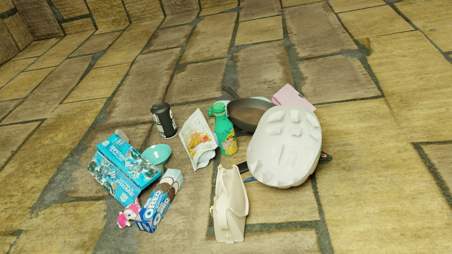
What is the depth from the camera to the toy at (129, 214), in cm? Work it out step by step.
Edge pixels: (117, 224), (140, 205)
Physical size across the line of sight ≈ 9.5 cm
Apparent size = √((140 - 117)² + (224 - 205)²) = 30 px
Focal length ≈ 320 px
Depth = focal length · physical size / apparent size = 320 · 9.5 / 30 = 101.3 cm
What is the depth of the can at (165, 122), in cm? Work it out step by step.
Edge pixels: (157, 102), (171, 138)
Physical size across the line of sight ≈ 15.9 cm
Apparent size = √((171 - 157)² + (138 - 102)²) = 39 px
Depth = focal length · physical size / apparent size = 320 · 15.9 / 39 = 130.5 cm
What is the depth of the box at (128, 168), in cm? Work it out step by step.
Edge pixels: (98, 144), (144, 189)
Physical size across the line of sight ≈ 22.2 cm
Apparent size = √((144 - 98)² + (189 - 144)²) = 64 px
Depth = focal length · physical size / apparent size = 320 · 22.2 / 64 = 111.0 cm
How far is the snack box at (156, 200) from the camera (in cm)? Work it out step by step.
Edge pixels: (178, 169), (141, 230)
Physical size across the line of sight ≈ 23.2 cm
Apparent size = √((178 - 141)² + (230 - 169)²) = 71 px
Depth = focal length · physical size / apparent size = 320 · 23.2 / 71 = 104.6 cm
